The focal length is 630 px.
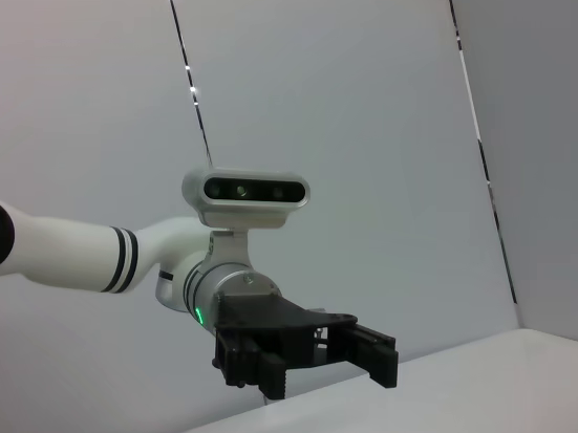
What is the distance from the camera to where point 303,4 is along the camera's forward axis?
0.918 m

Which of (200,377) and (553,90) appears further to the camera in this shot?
(200,377)

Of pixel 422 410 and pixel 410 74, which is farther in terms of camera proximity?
pixel 410 74

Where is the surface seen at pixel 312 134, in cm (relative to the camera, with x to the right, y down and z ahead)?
(3.4, -11.9, 92.0)

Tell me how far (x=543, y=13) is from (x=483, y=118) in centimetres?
20.7

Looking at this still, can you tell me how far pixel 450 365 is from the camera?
2.852 feet

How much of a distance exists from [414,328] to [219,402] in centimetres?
30.4

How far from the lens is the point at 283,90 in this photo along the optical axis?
2.998 ft

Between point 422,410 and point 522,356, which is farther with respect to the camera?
point 522,356

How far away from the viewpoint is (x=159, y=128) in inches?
34.85

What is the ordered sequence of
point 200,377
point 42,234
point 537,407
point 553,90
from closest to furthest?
1. point 42,234
2. point 537,407
3. point 553,90
4. point 200,377

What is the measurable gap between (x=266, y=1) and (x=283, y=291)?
1.367 ft

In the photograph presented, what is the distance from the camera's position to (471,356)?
34.84 inches

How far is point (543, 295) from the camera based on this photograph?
89.8 cm

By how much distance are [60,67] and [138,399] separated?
45.7cm

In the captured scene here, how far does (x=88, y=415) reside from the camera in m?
0.854

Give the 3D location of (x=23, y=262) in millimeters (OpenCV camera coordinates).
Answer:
(-198, 34, 485)

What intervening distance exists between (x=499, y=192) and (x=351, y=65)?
0.952 ft

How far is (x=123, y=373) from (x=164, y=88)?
392 mm

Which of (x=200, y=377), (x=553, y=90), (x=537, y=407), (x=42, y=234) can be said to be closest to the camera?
(x=42, y=234)

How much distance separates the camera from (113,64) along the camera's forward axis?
87.6 cm

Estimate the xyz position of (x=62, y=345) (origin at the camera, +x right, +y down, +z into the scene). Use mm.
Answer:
(-297, 169, 851)

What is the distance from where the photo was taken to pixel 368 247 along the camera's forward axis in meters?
0.935
